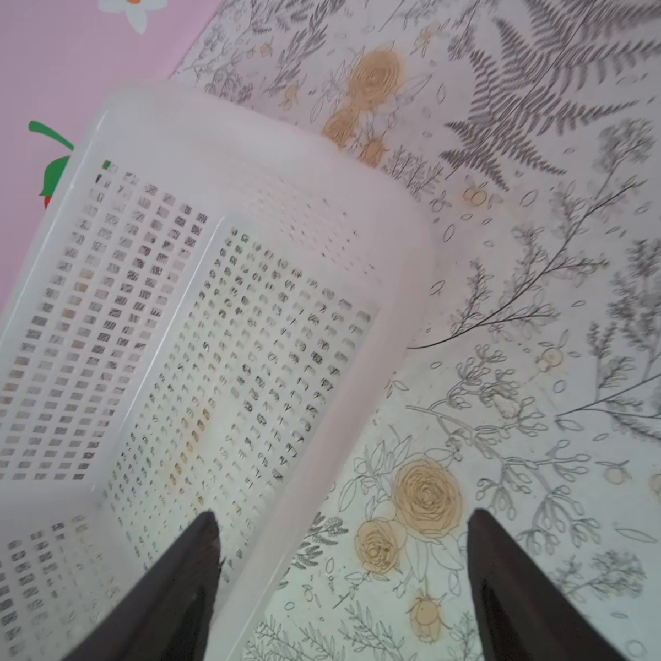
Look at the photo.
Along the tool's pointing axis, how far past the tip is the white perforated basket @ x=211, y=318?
Looks like 217 millimeters.

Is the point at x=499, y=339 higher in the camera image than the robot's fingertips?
Yes.

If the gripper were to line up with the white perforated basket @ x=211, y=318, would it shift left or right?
Left.

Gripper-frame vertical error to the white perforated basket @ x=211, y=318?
Move the gripper 48 millimeters down.

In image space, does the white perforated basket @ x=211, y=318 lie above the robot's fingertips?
Yes.

